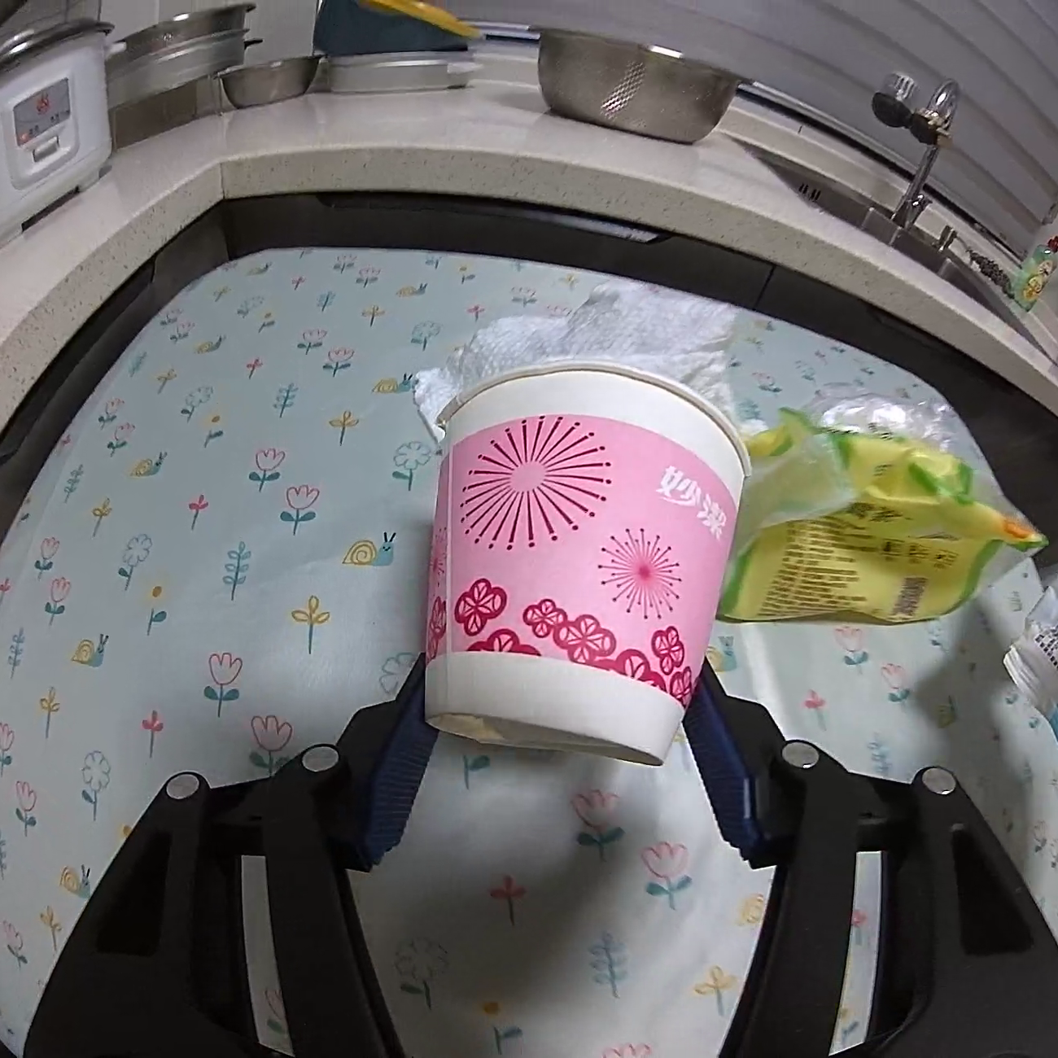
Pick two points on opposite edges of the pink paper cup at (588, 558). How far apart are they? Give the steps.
Physical size ≈ 6.4 cm
Endpoints: (433, 538), (721, 576)
Size in the image = √((721 - 433)² + (576 - 538)²) = 290 px
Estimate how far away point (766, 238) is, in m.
0.345
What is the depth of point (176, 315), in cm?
25.7
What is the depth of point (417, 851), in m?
0.128
